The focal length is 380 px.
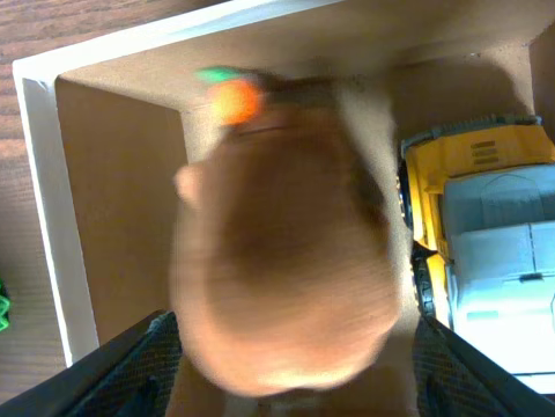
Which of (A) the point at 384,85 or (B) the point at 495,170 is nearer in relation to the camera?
(B) the point at 495,170

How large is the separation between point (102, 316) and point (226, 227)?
0.058m

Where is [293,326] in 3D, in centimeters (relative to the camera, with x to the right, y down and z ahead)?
(0.5, 3.8, 12.1)

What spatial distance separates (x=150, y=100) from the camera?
6.76 inches

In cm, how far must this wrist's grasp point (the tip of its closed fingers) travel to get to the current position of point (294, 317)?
2.6

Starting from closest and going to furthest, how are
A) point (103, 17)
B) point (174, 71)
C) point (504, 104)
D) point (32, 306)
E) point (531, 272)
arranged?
point (531, 272)
point (174, 71)
point (504, 104)
point (103, 17)
point (32, 306)

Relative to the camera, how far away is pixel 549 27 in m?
0.145

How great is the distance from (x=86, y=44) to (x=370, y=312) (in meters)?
0.125

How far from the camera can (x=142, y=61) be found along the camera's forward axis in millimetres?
121

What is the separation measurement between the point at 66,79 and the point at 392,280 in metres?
0.133

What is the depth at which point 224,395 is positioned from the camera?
0.732ft

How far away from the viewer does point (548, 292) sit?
0.113 meters

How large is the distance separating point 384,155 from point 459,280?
0.085m

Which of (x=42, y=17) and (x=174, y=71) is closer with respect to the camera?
(x=174, y=71)

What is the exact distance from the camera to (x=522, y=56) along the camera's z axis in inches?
6.54

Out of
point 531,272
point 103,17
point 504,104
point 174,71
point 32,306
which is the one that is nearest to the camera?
point 531,272

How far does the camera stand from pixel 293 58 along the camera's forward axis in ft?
0.470

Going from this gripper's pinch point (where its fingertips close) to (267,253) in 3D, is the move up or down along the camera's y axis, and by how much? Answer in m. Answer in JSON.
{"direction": "up", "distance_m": 0.020}

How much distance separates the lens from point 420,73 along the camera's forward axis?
0.178 metres

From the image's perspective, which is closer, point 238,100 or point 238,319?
point 238,319

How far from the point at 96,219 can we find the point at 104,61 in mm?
55

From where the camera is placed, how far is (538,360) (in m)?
0.121

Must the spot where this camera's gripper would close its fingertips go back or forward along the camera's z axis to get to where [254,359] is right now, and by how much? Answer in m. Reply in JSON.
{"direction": "forward", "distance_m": 0.026}

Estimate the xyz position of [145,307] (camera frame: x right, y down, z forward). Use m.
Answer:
(-0.056, 0.042, 0.160)

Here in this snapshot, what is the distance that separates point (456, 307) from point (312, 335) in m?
0.049

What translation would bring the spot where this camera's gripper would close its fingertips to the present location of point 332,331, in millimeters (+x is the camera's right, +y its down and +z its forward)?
(15, 7, 30)

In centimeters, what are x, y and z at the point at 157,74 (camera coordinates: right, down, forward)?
(-4.3, -4.8, 13.7)
